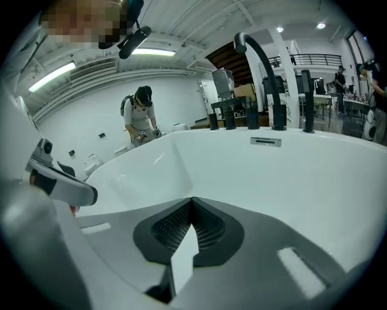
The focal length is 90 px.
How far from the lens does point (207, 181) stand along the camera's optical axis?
60.0 centimetres

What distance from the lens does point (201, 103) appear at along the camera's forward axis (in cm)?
432.9

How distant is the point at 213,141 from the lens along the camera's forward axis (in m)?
0.471

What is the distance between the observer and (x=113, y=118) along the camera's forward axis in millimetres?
2283

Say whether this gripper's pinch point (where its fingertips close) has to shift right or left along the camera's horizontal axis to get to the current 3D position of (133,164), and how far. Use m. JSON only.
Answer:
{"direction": "left", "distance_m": 0.418}

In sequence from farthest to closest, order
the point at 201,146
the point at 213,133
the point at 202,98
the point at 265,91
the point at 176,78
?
the point at 202,98
the point at 176,78
the point at 265,91
the point at 201,146
the point at 213,133

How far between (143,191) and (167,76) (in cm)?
430.0

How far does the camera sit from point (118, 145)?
2.495 metres

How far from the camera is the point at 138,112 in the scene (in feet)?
3.789

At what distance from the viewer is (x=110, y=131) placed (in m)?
2.280

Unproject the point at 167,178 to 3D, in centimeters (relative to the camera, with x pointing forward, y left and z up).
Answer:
(70.0, 19.3, -18.2)

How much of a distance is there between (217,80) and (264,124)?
6.899 ft

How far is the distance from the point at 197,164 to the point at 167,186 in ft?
0.978

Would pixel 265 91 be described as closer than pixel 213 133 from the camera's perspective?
No

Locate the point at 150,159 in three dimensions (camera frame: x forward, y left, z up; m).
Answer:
(0.666, 0.317, -0.032)

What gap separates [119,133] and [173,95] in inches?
100.29

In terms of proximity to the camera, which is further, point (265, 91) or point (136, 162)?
point (265, 91)

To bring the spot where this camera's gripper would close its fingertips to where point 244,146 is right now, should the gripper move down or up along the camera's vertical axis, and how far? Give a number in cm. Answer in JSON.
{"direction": "up", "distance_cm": 9.1}

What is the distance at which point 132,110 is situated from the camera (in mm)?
1083

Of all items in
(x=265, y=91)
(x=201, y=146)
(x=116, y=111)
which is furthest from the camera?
(x=116, y=111)

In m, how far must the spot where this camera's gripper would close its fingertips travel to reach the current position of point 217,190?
0.498

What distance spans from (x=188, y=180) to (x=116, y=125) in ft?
10.215

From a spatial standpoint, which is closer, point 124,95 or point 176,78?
point 124,95

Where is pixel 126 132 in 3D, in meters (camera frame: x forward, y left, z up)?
(2.606, 2.141, 0.744)

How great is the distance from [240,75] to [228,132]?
4.662 meters

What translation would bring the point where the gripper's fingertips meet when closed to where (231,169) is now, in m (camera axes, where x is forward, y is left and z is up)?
(0.319, -0.206, -0.015)

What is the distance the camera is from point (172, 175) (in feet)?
2.368
